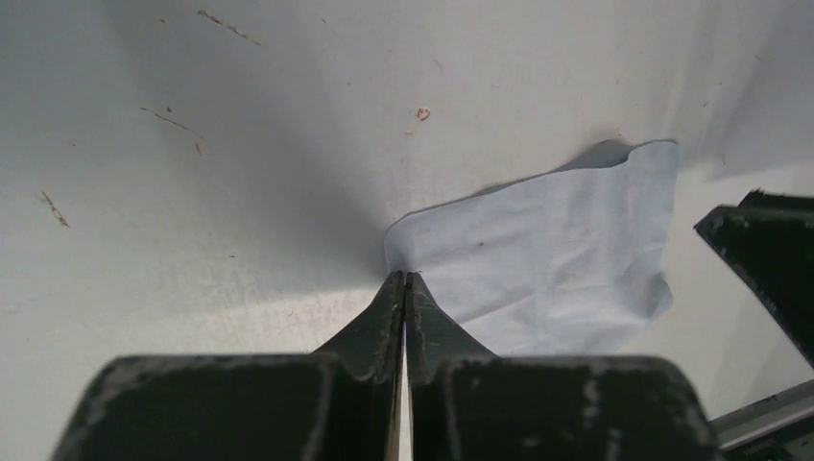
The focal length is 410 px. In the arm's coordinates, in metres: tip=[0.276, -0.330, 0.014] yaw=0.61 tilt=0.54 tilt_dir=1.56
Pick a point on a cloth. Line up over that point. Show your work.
Cloth: at (535, 254)
Going straight down, the gripper lands at: (400, 274)
Gap right in the image: about 0.058 m
Gap up in the image: about -0.001 m
Image right, in the arm's axes = (cos(yaw), sin(yaw)) = (cos(0.61), sin(0.61)) = (0.820, 0.573)
Image up, in the arm's axes = (-sin(yaw), cos(yaw)) = (-0.573, 0.820)
Move = gap right * image right + gap up * image up = 0.058 * (0.820, 0.573) + (-0.001) * (-0.573, 0.820) = (0.048, 0.032) m
Target = tip + move = (0.276, -0.330) + (0.048, 0.032) = (0.324, -0.298) m
Distance to move = sqrt(0.048^2 + 0.032^2) = 0.058 m
Already lined up (within 0.02 m)? 0.058 >= 0.02, so no
